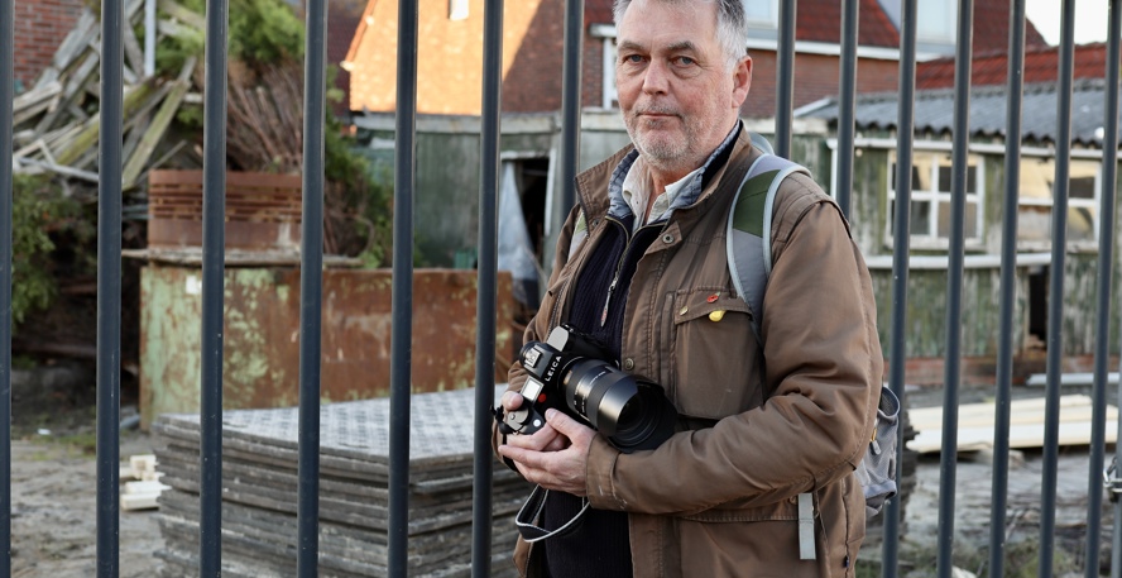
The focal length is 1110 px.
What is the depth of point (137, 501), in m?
7.33
